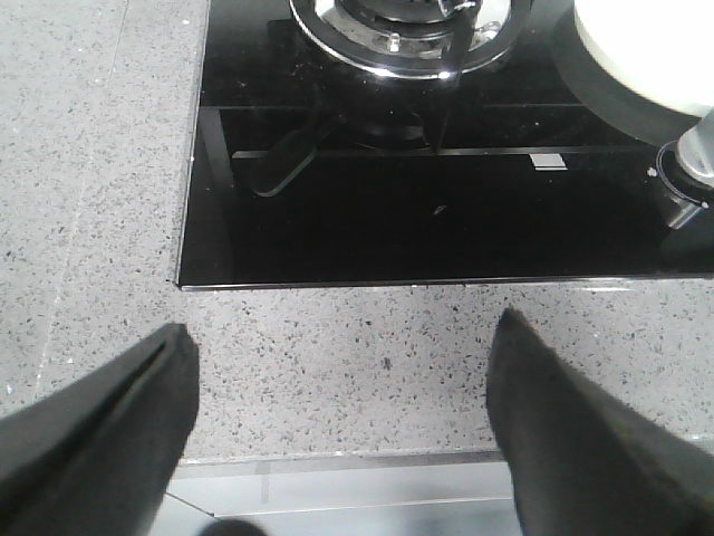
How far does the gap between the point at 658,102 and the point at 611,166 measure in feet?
0.222

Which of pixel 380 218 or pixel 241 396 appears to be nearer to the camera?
pixel 241 396

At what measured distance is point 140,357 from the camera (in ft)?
0.301

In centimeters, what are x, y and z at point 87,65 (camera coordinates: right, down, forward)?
(-18.3, -12.0, 37.3)

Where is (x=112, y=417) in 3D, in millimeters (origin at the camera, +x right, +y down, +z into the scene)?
(-35, 25, 78)

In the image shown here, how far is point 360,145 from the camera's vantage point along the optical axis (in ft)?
1.129

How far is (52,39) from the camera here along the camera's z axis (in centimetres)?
38.4

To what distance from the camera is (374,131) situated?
1.152ft

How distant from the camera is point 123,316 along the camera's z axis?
0.927ft

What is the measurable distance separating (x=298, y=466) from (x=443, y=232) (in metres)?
0.146

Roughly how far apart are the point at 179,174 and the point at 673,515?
12.27 inches

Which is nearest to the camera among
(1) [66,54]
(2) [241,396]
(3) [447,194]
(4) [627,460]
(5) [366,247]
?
(4) [627,460]

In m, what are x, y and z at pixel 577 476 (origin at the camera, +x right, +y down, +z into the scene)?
(0.033, 0.035, 0.082)

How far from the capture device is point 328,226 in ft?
1.026

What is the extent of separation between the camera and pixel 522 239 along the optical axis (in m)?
0.314

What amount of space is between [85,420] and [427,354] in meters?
0.221

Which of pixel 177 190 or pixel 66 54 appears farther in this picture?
pixel 66 54

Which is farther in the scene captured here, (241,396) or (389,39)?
(389,39)

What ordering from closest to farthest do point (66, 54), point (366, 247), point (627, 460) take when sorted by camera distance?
point (627, 460)
point (366, 247)
point (66, 54)

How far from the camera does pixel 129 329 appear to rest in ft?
0.915

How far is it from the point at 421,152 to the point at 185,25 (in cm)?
20.0

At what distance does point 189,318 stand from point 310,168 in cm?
11.5

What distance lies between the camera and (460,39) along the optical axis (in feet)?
1.130
